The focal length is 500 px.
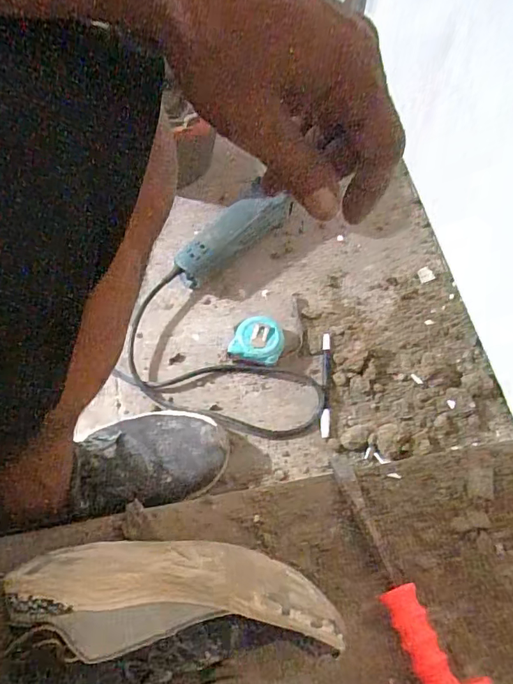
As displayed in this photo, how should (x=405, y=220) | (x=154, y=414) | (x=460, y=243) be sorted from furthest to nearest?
(x=460, y=243)
(x=405, y=220)
(x=154, y=414)

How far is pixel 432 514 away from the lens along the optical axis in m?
0.513

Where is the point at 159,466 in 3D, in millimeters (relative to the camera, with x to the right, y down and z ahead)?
(-111, 141, 564)

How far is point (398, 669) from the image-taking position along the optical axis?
0.450m

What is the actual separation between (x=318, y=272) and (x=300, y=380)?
18.1 cm

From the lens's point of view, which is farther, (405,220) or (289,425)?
(405,220)

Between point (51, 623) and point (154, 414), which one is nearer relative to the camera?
point (51, 623)

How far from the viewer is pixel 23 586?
1.279 ft

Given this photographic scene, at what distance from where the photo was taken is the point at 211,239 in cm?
69.0

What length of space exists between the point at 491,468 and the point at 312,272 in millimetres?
357

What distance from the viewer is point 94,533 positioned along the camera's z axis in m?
0.484

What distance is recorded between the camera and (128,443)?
0.571 m

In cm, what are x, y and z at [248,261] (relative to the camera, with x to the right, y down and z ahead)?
(-1.2, -11.7, 71.8)

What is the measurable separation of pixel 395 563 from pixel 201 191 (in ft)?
1.901

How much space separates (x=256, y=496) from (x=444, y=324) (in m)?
0.380

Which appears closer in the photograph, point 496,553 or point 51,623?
point 51,623

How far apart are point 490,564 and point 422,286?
1.276 ft

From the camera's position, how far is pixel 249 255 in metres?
0.724

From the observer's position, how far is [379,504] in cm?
51.2

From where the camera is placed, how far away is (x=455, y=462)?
531 mm

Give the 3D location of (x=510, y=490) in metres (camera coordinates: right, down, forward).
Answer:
(0.272, 0.159, 0.532)

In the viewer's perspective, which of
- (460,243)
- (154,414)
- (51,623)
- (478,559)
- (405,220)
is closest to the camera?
(51,623)

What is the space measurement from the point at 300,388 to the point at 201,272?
0.216 meters
